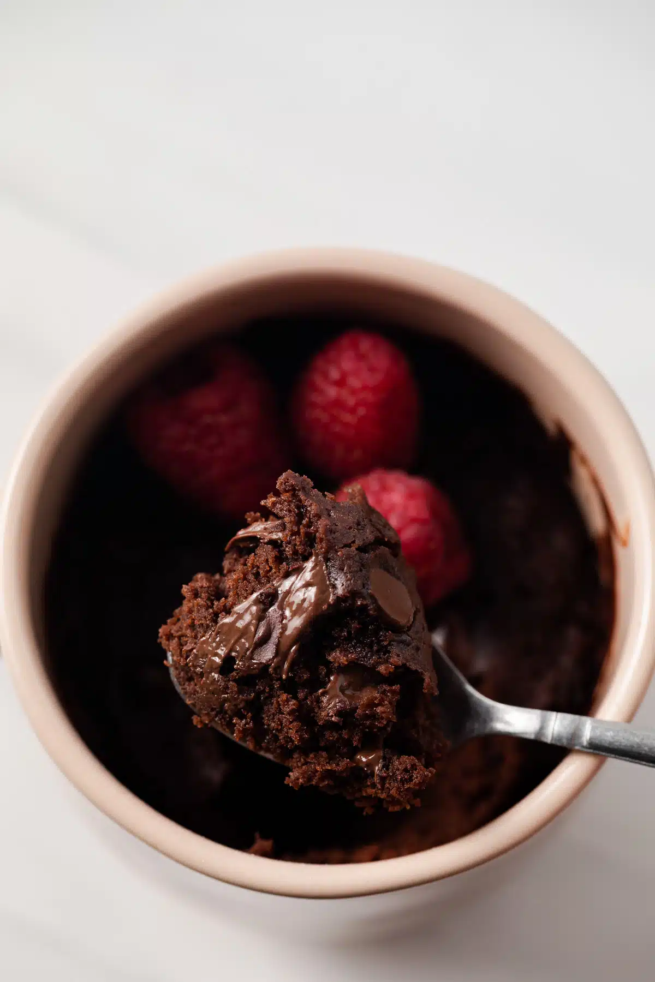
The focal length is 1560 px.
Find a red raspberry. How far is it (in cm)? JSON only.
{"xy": [210, 430], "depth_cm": 21.7}
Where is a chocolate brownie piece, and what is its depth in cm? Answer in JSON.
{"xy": [313, 648], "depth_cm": 18.8}
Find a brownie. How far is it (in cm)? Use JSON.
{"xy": [484, 621], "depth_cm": 22.6}
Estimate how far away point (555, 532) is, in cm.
22.3
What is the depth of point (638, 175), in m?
0.251
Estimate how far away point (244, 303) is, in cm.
21.0
